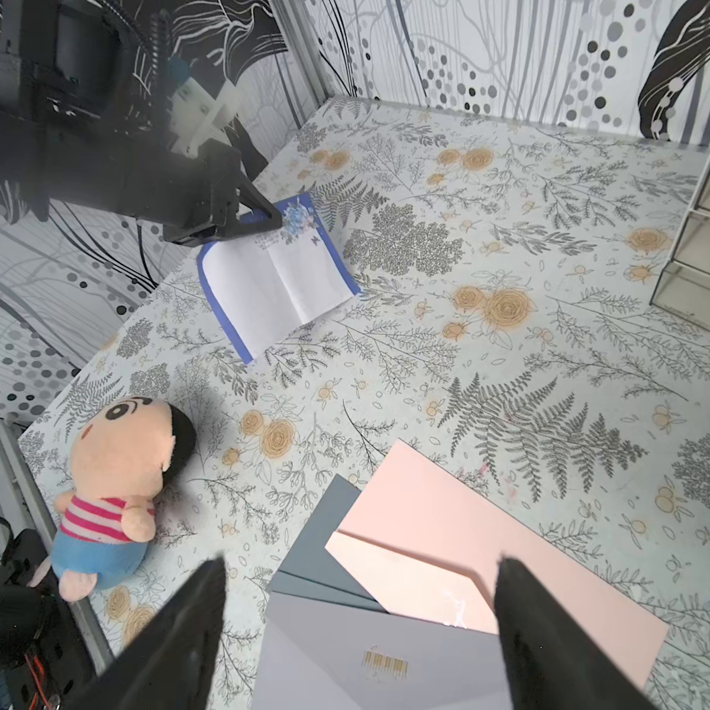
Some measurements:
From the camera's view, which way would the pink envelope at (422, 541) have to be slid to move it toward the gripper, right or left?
left

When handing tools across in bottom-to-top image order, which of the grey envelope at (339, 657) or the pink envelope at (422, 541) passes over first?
the grey envelope

